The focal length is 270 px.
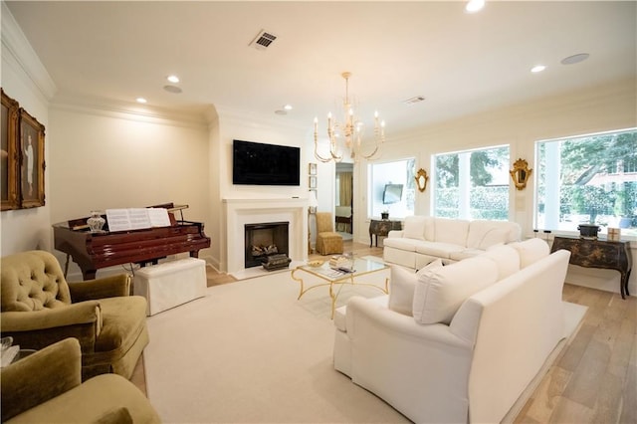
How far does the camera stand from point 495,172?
199 inches

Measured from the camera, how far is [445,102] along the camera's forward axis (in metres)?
4.27

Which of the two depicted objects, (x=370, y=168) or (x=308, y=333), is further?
(x=370, y=168)

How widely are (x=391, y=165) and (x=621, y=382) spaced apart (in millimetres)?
5606

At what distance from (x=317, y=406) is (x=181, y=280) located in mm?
2317

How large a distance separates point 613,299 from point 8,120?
22.8 feet

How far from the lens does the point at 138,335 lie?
2162 mm

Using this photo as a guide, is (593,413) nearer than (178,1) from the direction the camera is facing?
Yes

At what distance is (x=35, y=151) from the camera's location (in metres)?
3.19

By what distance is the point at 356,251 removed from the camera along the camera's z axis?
21.1 ft

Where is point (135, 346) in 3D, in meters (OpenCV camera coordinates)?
(-1.40, 1.04, 2.09)

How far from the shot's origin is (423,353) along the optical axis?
1.51m

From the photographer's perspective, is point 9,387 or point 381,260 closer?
point 9,387

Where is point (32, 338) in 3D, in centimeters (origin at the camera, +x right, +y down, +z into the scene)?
(-166, 73, 158)

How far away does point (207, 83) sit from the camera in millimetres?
3531

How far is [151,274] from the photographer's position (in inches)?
120

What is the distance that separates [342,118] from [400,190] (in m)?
2.58

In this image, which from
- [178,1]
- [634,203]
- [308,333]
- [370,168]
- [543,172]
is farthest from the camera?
[370,168]

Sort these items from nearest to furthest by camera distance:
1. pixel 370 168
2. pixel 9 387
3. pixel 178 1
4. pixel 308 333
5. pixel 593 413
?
pixel 9 387 → pixel 593 413 → pixel 178 1 → pixel 308 333 → pixel 370 168

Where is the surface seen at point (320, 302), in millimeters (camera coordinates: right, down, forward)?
(31, 1132, 3428)

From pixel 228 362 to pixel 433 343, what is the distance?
5.29 ft

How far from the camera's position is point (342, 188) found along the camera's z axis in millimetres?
9273

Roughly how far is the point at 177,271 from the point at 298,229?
257 centimetres
